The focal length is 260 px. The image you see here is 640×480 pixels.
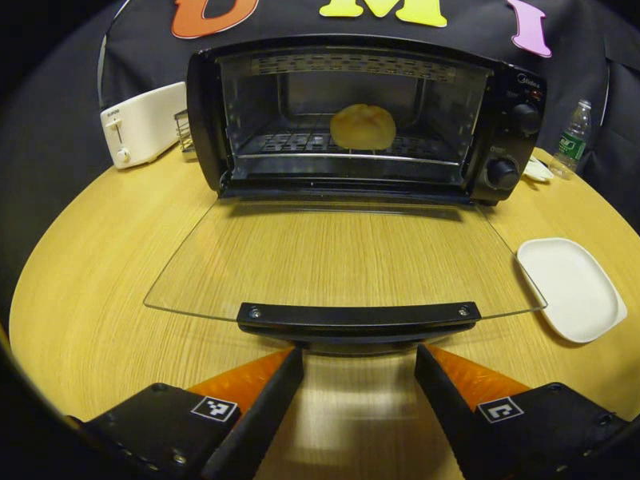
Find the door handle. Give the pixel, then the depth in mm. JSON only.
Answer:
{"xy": [356, 315], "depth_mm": 126}

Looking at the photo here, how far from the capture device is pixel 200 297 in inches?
7.14

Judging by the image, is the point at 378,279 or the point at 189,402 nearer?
the point at 189,402

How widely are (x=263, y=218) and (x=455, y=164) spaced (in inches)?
8.04

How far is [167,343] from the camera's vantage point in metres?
0.149

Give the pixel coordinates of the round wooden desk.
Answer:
(95, 267)

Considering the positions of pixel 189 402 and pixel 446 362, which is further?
pixel 446 362

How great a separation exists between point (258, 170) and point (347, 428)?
0.851 ft

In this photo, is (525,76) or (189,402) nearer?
(189,402)

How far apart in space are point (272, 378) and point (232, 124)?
248mm

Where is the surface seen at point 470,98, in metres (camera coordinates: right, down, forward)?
(0.130, -0.151, 0.170)

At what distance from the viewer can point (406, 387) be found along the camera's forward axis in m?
0.124

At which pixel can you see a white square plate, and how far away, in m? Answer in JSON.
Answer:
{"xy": [571, 290], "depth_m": 0.145}

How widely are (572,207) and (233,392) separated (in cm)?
46.8

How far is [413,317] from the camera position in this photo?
120 millimetres

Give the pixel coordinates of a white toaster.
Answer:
[141,124]

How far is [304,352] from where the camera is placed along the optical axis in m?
0.149

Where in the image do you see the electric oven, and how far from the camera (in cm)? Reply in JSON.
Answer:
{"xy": [367, 119], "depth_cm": 22.7}

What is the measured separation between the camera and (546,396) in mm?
46

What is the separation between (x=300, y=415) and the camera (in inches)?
4.54

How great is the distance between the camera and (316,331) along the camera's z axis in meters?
0.130

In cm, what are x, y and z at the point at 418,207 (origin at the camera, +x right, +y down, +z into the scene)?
(10.2, -4.0, 25.1)
